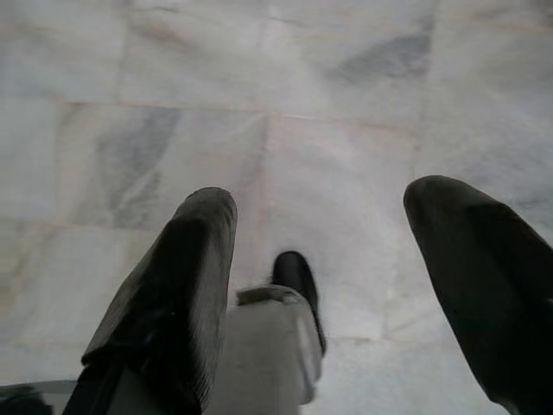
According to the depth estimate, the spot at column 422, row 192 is 94 mm from the camera.
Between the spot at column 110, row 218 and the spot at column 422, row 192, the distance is 684 mm.
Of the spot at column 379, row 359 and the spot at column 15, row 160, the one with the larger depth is the spot at column 15, row 160.
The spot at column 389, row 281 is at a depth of 601 mm.
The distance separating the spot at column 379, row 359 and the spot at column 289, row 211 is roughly 298 mm.
